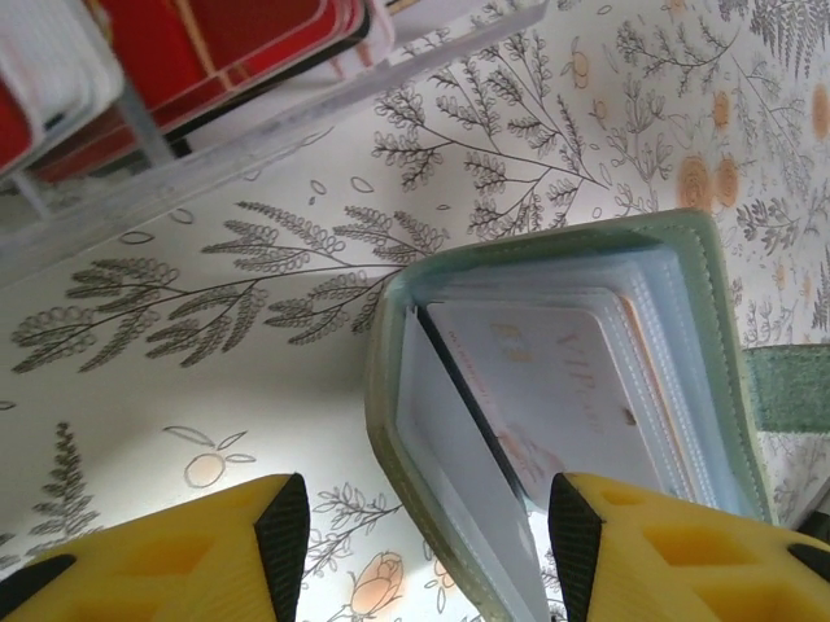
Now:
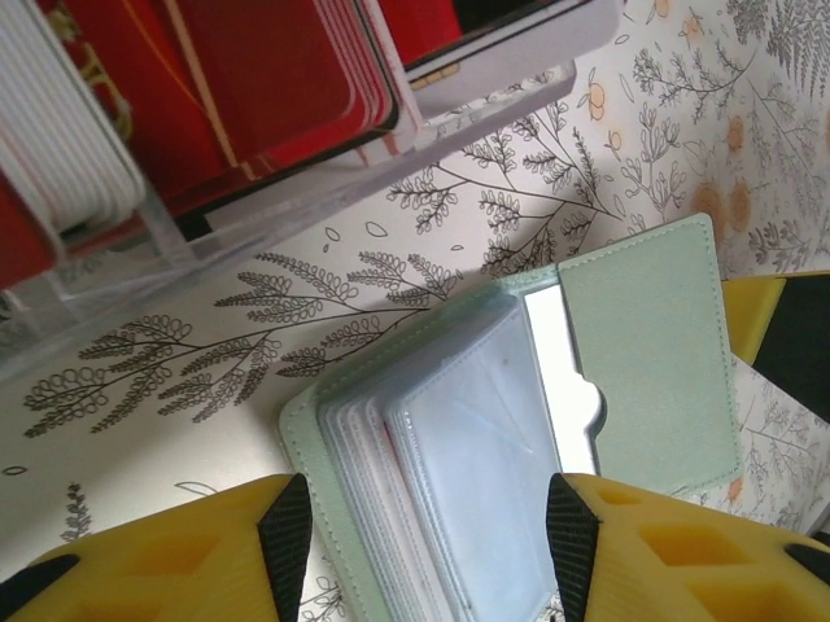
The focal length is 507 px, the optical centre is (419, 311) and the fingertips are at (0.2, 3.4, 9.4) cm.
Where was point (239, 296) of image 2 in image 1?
[225, 243]
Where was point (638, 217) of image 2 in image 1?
[625, 186]
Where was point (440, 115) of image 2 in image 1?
[414, 41]
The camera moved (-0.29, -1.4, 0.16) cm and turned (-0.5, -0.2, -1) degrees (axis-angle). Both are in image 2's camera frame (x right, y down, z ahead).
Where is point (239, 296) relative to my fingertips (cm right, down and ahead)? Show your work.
Match in image 1: (225, 243)
Lens distortion: small
With the camera's turn undone = (225, 243) rotated by (0.5, 0.2, 1) degrees = (228, 235)
Shift in y = 235 - 296 = -61 px
Pixels from centre = 235 - 311 = -76 px
Depth = (focal length * move down - pixels from centre * move ahead) / shift = (507 * (-1.4) - (-76) * 0.16) / (-61) = (-709.8 - (-12.16)) / (-61) = -697.64 / (-61) = 11.4 cm
Right of the camera = (x - centre x) * depth / focal length = (239 - 419) * 11.4 / 507 = -4.0 cm
Down from the camera = (y - centre y) * depth / focal length = (296 - 311) * 11.4 / 507 = -0.3 cm
From the fingertips = (right, down, depth) - fingertips = (-4.0, -0.3, 11.4) - (0.2, 3.4, 9.4) = (-4.2, -3.7, 2.0) cm
Between the fingers? no
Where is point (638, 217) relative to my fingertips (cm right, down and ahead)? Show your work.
Match in image 1: (625, 186)
Lens distortion: small
With the camera's turn undone = (625, 186) rotated by (0.5, 0.2, 1) degrees = (630, 185)
Shift in y = 185 - 217 = -32 px
Pixels from centre = 185 - 311 = -126 px
Depth = (focal length * move down - pixels from centre * move ahead) / shift = (507 * (-1.4) - (-126) * 0.16) / (-32) = (-709.8 - (-20.16)) / (-32) = -689.64 / (-32) = 21.6 cm
Right of the camera = (x - centre x) * depth / focal length = (638 - 419) * 21.6 / 507 = 9.3 cm
Down from the camera = (y - centre y) * depth / focal length = (217 - 311) * 21.6 / 507 = -4.0 cm
From the fingertips = (right, down, depth) - fingertips = (9.3, -4.0, 21.6) - (0.2, 3.4, 9.4) = (9.1, -7.4, 12.2) cm
Between the fingers? no
